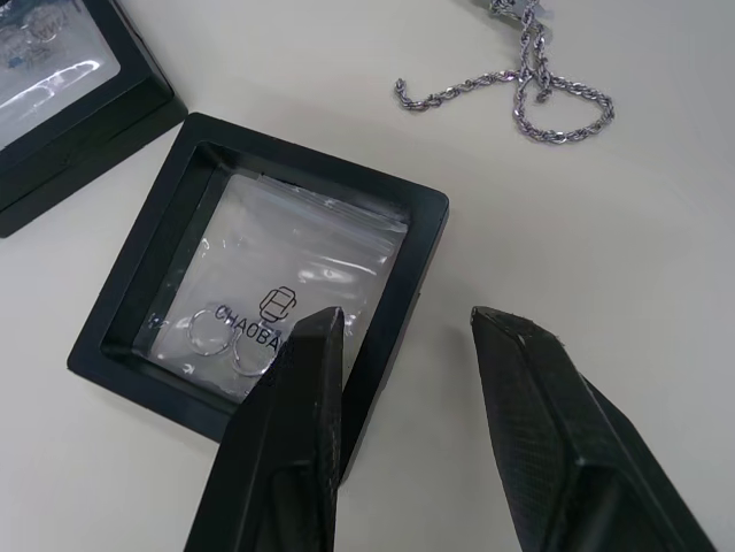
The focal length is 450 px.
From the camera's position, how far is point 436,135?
124 mm

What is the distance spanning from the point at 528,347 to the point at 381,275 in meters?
0.045

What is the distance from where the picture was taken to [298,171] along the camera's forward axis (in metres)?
0.107

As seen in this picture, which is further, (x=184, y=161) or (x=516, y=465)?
(x=184, y=161)

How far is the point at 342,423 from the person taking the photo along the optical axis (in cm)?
9.3

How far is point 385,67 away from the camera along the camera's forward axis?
130 mm

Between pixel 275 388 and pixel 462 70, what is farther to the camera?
pixel 462 70

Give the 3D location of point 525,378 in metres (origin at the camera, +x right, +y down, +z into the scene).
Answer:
(0.025, 0.016, 0.070)

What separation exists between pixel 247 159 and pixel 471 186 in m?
0.058

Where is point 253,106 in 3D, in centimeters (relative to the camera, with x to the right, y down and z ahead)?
(-3.4, -4.9, 13.2)

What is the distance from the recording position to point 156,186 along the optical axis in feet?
0.353

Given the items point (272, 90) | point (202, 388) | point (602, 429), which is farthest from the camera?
point (272, 90)

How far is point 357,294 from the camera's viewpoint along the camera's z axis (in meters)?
0.110

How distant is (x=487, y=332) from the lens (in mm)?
87

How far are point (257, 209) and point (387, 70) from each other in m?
0.055

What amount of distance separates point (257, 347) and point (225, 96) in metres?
0.077

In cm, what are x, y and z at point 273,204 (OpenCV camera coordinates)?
(-2.4, -1.8, 11.7)

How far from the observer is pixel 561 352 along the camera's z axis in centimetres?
7.2

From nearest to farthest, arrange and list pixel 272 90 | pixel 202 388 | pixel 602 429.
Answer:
pixel 602 429, pixel 202 388, pixel 272 90

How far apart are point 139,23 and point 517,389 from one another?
0.509 feet

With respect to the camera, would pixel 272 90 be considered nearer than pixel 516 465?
No

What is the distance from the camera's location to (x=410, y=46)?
0.130m

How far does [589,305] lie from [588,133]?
0.046m
